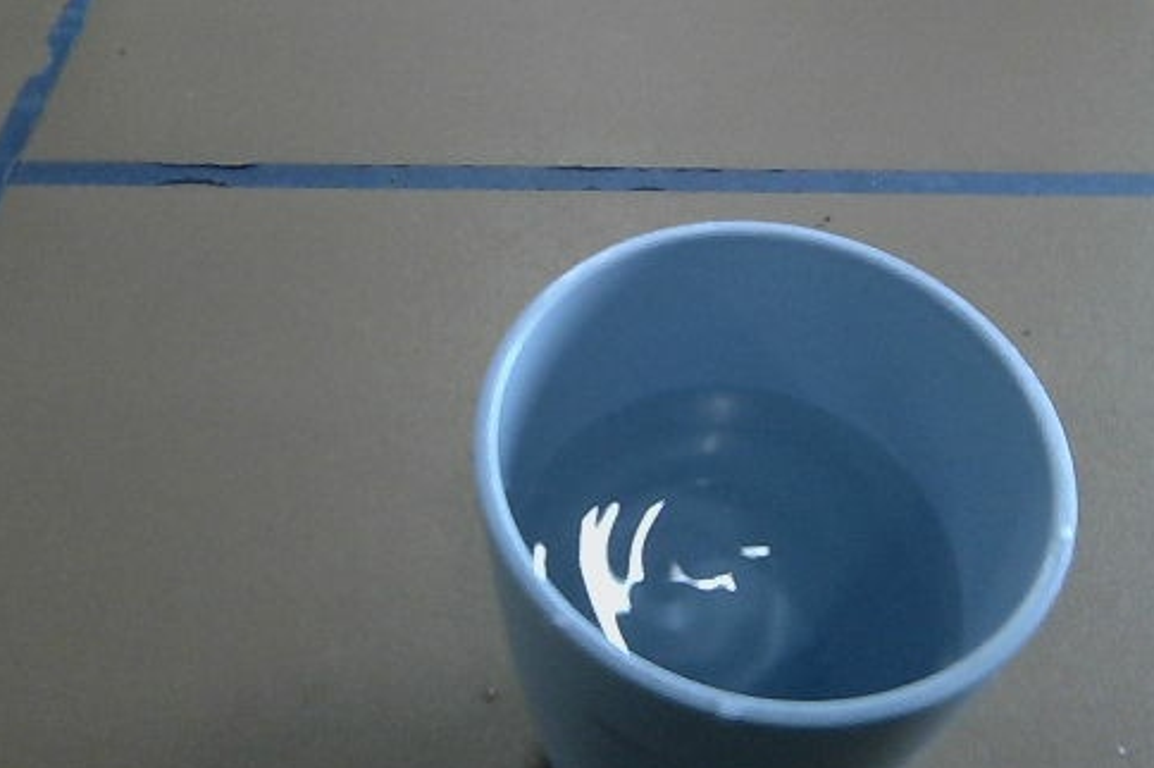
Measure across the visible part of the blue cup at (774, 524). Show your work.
Actual size ≈ 7.8 cm
Opposite edges: (496, 582), (1069, 464)
Size in the image = √((1069 − 496)² + (582 − 464)²) = 585 px
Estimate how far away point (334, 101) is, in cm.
35.2
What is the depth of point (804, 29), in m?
0.40
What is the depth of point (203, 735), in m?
0.22
